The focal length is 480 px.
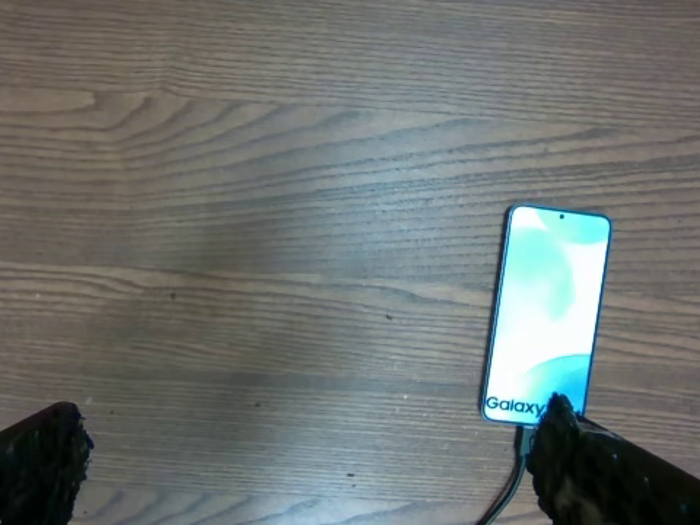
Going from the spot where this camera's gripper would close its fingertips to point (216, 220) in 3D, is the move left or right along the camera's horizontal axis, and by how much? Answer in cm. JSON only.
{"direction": "left", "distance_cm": 8.8}

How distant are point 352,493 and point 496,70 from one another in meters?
0.328

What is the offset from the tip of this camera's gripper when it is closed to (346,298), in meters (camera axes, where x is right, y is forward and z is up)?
(0.004, 0.250, 0.008)

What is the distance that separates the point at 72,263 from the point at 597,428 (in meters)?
0.343

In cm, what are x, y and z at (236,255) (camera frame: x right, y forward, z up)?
(-8.2, 33.7, 0.5)

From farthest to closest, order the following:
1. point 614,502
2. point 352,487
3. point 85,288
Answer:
point 352,487
point 85,288
point 614,502

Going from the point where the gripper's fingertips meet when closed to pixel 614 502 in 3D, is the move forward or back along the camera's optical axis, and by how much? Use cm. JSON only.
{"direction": "back", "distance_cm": 1.9}

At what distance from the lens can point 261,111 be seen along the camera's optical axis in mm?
335

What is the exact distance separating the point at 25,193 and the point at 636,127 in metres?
0.447

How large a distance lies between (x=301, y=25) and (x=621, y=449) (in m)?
0.336

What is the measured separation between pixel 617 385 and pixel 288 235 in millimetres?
271

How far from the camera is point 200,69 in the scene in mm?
330

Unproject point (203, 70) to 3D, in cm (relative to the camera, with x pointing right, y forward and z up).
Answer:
(-10.5, 33.0, 13.7)

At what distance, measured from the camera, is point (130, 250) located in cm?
32.9

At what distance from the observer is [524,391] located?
352 mm

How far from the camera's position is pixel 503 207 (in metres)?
0.354

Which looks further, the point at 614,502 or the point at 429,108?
the point at 429,108

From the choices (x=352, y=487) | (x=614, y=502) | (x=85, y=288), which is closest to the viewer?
(x=614, y=502)

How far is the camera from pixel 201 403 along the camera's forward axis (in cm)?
33.8

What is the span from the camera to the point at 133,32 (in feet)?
1.064

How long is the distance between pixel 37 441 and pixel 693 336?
1.408 feet

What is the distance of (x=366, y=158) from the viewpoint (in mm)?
343

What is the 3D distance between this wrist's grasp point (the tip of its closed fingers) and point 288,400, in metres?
0.261

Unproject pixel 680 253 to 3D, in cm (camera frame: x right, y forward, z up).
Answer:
(24.6, 36.8, 0.7)

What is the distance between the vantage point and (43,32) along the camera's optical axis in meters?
0.318

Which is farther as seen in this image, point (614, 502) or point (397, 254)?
point (397, 254)

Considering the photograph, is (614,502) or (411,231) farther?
(411,231)
